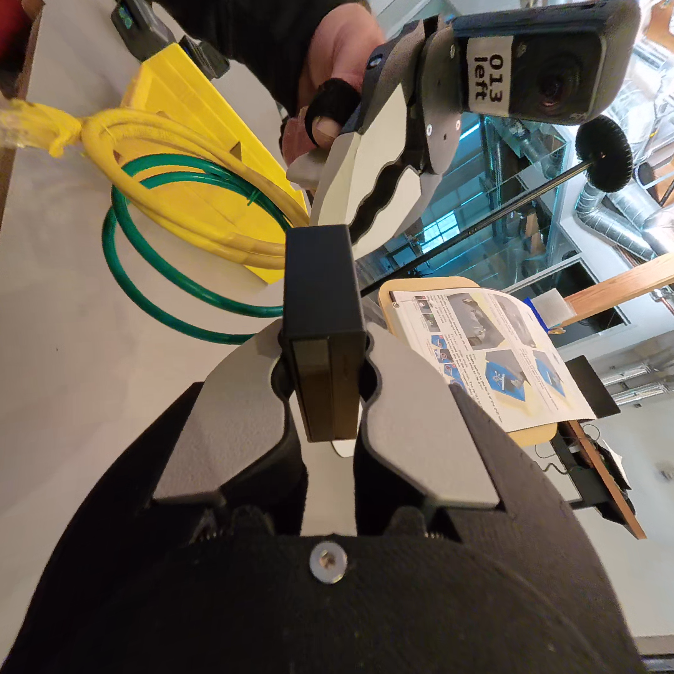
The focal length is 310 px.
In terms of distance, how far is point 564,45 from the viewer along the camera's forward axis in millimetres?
156

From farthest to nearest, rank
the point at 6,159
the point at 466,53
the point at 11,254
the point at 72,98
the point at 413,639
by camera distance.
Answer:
the point at 72,98
the point at 6,159
the point at 11,254
the point at 466,53
the point at 413,639

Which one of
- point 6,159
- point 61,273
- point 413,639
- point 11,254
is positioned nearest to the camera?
point 413,639

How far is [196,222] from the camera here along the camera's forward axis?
127 millimetres

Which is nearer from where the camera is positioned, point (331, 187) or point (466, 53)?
point (331, 187)

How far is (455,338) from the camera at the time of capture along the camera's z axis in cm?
56.1

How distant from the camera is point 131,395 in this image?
0.260 meters

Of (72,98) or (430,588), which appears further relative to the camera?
(72,98)

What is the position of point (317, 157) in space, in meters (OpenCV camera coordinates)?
(-0.012, -0.102, 0.180)

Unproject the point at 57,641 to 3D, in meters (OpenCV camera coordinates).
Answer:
(-0.040, 0.043, 0.041)

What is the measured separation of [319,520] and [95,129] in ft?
1.391

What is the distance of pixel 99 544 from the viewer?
0.169 feet

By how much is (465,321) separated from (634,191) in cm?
366.2

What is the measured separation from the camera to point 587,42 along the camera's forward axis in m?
0.149

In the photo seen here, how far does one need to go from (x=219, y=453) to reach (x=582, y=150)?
7.987 feet

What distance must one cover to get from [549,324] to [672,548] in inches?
141.79

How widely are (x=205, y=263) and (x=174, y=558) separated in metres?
0.444

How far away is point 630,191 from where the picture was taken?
2998mm

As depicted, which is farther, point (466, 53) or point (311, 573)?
point (466, 53)

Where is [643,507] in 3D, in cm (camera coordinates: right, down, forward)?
(331.1, 185.4, 339.2)

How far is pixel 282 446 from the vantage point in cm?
7.1

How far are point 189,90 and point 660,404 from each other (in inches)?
198.04

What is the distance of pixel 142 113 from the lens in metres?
0.154
